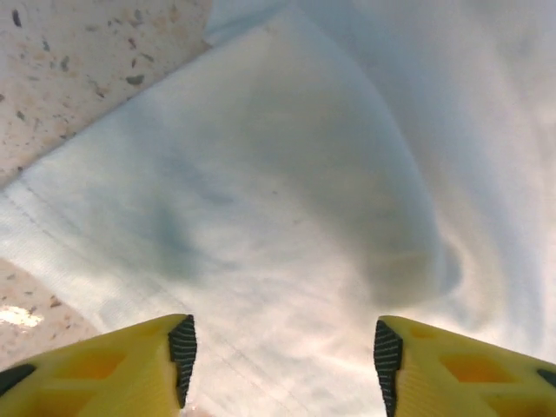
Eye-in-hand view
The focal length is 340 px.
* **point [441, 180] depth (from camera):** 0.105 meters
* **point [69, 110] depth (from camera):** 0.088 meters
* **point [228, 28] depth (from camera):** 0.084 meters
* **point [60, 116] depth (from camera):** 0.088 meters
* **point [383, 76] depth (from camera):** 0.092 meters
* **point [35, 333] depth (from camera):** 0.112 meters
